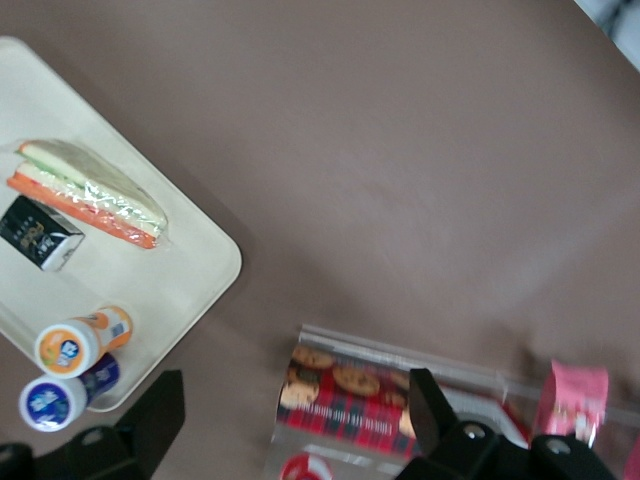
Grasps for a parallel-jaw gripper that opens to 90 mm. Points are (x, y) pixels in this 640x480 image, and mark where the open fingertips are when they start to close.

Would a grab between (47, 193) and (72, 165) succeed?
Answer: No

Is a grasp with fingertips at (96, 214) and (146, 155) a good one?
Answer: No

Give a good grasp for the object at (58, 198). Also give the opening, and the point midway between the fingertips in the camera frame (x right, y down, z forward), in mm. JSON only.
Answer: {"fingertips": [[35, 210], [85, 148]], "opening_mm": 80, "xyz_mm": [-258, -60, 373]}

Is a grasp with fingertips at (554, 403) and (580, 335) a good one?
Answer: No

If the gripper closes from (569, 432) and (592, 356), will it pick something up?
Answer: Yes

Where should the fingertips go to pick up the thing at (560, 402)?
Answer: [[559, 351], [564, 430]]

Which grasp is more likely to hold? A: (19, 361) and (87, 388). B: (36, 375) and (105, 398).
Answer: B

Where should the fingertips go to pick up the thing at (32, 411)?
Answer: [[36, 371], [107, 399]]

